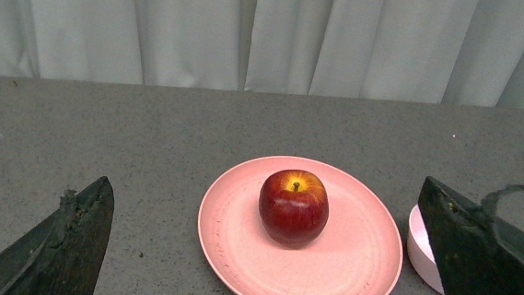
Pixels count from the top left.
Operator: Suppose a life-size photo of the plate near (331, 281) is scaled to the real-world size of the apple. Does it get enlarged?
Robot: no
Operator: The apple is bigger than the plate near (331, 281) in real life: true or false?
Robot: false
